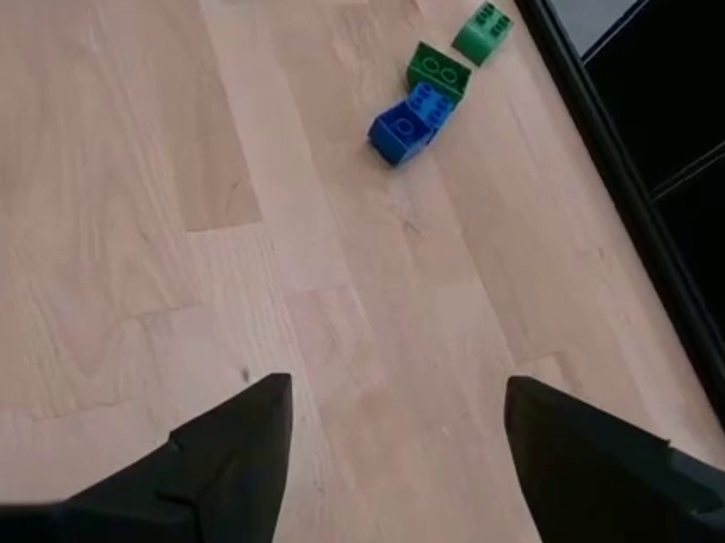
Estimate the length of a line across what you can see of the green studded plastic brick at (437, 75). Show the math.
True span ~ 4.6 cm
Edges: (412, 63), (465, 89)
Span in pixels = sqrt((465 - 412)**2 + (89 - 63)**2) = 59 px
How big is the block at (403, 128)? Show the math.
True span ~ 4.0 cm
Edges: (378, 152), (418, 115)
Span in pixels = sqrt((418 - 378)**2 + (152 - 115)**2) = 54 px
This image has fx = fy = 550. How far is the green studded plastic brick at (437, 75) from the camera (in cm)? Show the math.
Distance from the camera = focal length * true span / span in pixels = 550 * 4.6 / 59 = 42.9 cm
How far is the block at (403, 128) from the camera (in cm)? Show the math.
Distance from the camera = focal length * true span / span in pixels = 550 * 4.0 / 54 = 40.7 cm
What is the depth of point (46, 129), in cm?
31.9
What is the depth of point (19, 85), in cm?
32.4
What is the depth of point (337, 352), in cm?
32.9
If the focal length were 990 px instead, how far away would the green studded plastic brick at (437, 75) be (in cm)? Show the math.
Distance from the camera = focal length * true span / span in pixels = 990 * 4.6 / 59 = 77.2 cm
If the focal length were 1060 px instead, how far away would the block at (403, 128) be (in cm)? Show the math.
Distance from the camera = focal length * true span / span in pixels = 1060 * 4.0 / 54 = 78.5 cm
